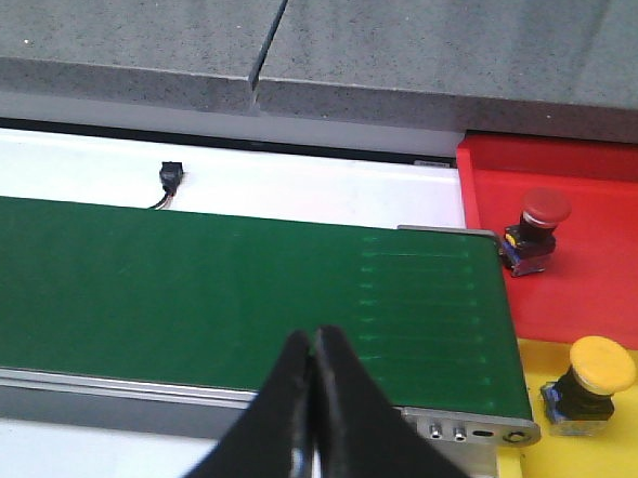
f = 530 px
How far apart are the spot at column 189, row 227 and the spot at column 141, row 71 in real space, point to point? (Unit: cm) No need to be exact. That's roughly 21 cm.
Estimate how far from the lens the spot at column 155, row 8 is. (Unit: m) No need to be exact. Roughly 0.62 m from the viewpoint.
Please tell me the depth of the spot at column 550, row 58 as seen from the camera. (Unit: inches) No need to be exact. That's 22 in.
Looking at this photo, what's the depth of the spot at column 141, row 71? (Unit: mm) Looks like 526 mm.
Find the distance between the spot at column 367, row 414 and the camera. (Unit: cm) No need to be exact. Maybe 8 cm.
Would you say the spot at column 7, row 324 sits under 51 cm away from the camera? Yes.
